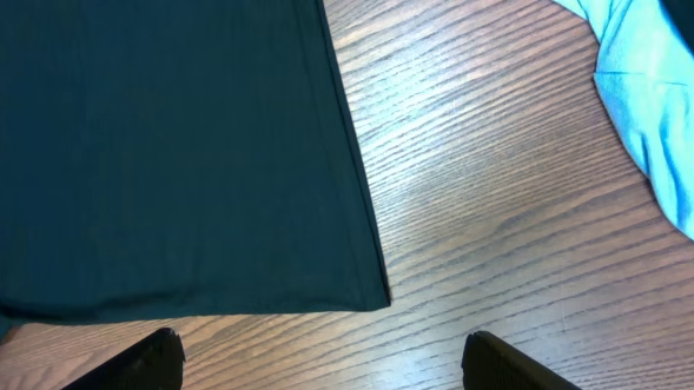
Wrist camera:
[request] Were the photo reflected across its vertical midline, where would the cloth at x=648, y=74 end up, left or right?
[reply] left
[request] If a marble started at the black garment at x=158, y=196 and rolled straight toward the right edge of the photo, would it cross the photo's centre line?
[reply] yes
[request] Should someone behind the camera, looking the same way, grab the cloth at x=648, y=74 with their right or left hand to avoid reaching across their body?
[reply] right
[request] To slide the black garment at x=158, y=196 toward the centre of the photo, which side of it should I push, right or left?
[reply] left
